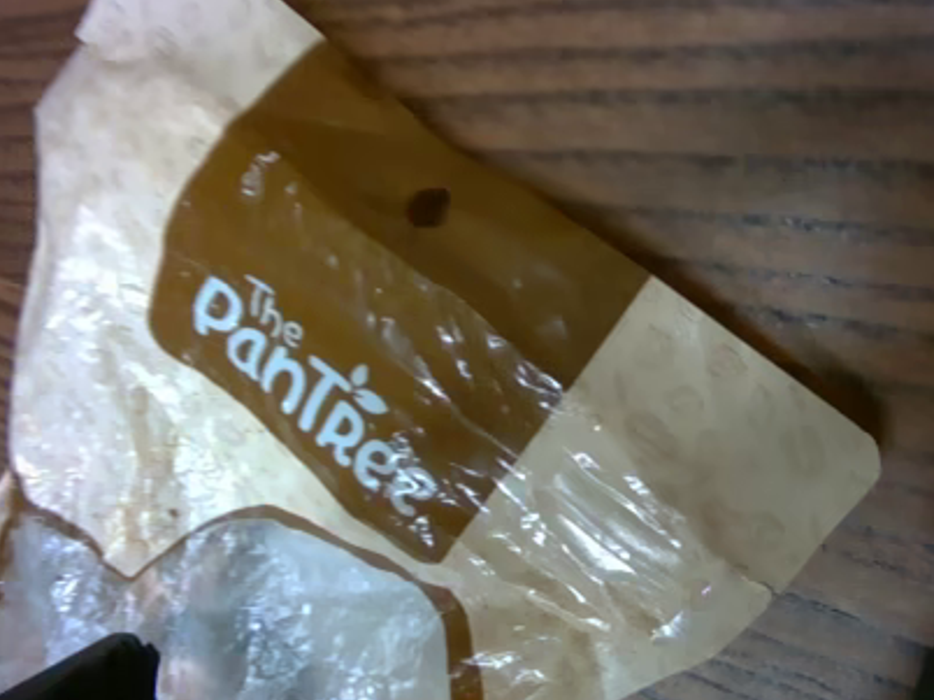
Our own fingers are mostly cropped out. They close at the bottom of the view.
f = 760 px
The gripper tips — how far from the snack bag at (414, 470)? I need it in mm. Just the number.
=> 42
